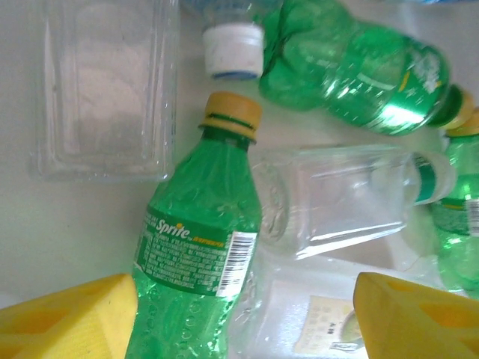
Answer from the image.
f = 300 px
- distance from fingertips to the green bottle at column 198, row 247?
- Roughly 0.042 m
